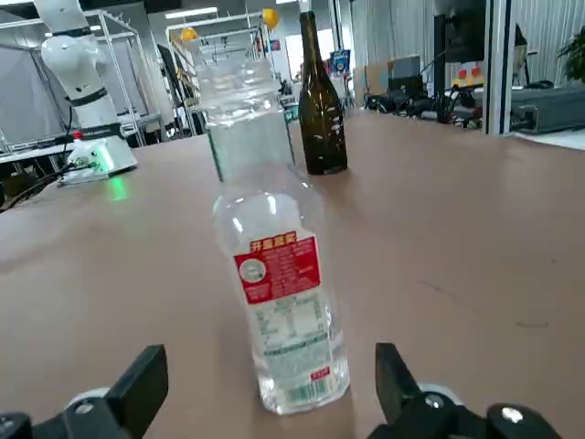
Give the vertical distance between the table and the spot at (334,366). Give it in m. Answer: 0.022 m
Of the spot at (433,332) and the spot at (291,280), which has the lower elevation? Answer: The spot at (433,332)
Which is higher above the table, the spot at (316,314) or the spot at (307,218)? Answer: The spot at (307,218)
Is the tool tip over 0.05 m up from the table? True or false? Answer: True
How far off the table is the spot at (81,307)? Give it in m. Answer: 0.000 m
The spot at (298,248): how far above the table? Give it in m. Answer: 0.110 m
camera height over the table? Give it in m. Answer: 0.189 m
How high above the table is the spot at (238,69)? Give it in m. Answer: 0.197 m
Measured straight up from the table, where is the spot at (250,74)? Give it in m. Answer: 0.194 m
